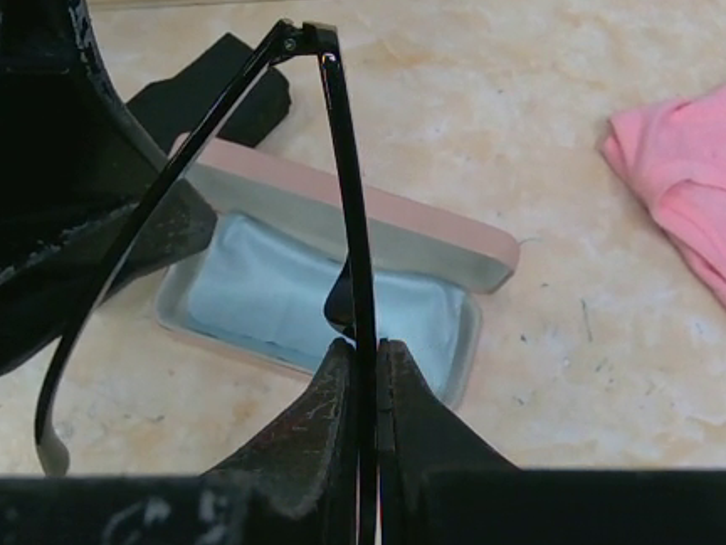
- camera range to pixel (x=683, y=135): 0.387 meters
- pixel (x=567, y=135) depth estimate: 0.409 meters
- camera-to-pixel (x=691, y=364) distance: 0.353 meters
